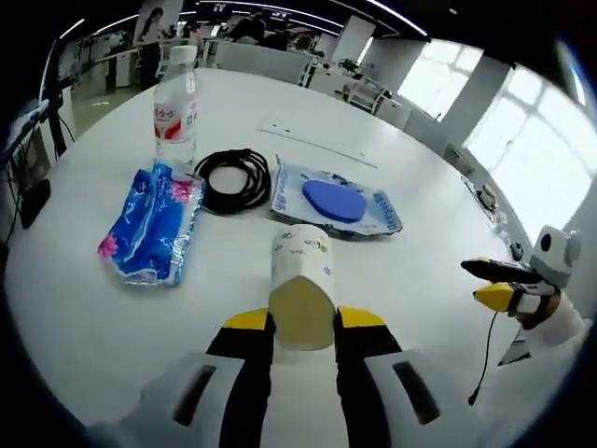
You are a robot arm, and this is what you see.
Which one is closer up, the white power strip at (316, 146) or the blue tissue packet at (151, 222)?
The blue tissue packet

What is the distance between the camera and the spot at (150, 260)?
Approx. 142 mm

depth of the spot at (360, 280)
Approx. 237 mm

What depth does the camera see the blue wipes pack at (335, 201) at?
Approx. 294 mm

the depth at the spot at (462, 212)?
Approx. 579 mm

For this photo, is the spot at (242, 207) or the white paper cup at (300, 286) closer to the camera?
The white paper cup at (300, 286)

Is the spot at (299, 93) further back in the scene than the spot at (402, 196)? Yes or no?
Yes

